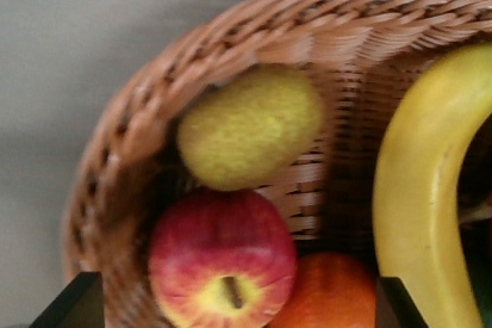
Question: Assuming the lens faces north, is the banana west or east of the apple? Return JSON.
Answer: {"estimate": "east"}

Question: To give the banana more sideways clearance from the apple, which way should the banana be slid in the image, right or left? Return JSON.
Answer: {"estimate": "right"}

